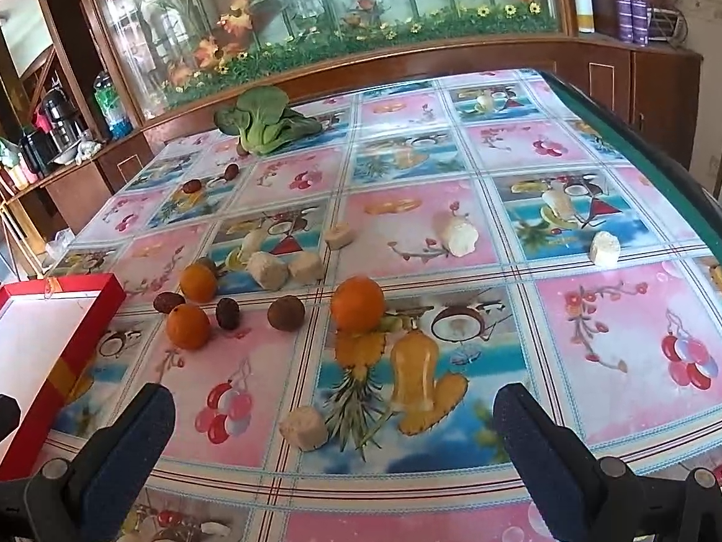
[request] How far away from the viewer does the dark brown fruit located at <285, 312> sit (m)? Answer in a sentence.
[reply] The distance between the lens and the dark brown fruit located at <285, 312> is 0.25 metres.
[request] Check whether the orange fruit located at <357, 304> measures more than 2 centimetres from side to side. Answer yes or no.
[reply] yes
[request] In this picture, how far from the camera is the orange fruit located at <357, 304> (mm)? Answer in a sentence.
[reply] The distance between the lens and the orange fruit located at <357, 304> is 232 millimetres.
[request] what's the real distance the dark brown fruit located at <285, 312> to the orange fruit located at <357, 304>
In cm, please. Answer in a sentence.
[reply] In the real scene, the dark brown fruit located at <285, 312> and the orange fruit located at <357, 304> are separated by 5 centimetres, point to point.
